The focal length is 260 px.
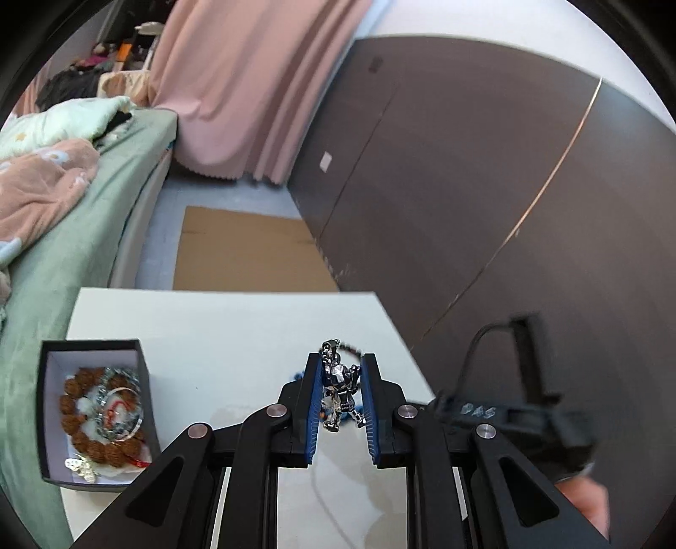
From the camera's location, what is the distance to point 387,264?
0.868 meters

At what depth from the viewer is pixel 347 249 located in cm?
106.3

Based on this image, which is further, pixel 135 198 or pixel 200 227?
pixel 200 227

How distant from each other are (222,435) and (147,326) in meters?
0.221

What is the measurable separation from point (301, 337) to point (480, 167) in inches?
24.82

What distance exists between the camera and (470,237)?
0.608 m

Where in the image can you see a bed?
[67, 222]

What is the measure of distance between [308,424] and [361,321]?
29.1cm

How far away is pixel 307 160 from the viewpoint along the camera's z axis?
4.584ft

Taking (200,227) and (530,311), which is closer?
(530,311)

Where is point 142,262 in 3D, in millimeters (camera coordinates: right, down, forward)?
(-721, -112, 743)

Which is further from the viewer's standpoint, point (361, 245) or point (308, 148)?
point (308, 148)

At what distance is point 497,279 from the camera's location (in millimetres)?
547

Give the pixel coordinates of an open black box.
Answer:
[91, 405]

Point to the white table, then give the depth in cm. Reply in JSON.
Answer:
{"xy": [237, 329], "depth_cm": 27.1}

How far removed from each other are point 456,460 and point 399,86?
1154mm

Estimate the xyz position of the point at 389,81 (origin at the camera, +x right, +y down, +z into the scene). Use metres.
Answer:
(0.209, -0.903, 0.822)

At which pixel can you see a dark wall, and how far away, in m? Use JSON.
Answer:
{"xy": [464, 189], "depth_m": 0.613}

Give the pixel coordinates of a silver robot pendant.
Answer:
(339, 390)

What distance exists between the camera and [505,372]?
0.513 meters

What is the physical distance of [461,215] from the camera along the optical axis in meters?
0.629

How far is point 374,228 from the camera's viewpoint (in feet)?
3.037
